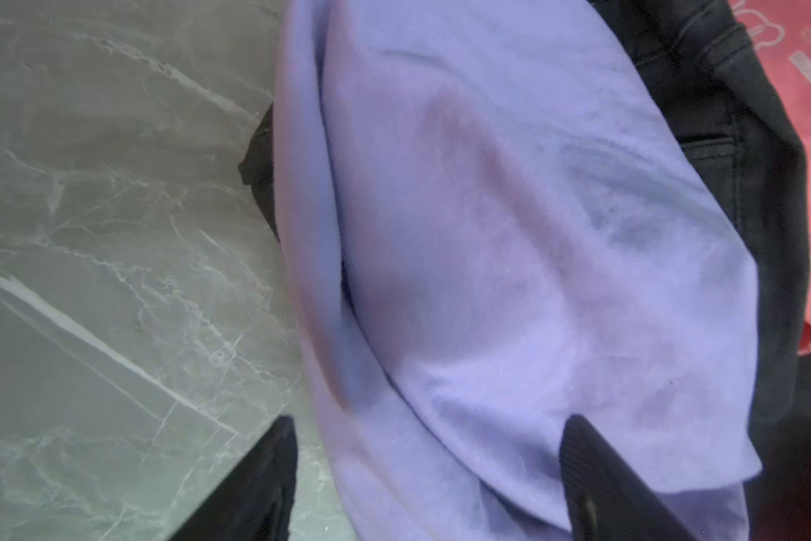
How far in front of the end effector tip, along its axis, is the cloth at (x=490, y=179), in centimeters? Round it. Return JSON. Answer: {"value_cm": 6}
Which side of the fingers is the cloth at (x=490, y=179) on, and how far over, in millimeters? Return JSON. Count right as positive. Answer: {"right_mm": 21}
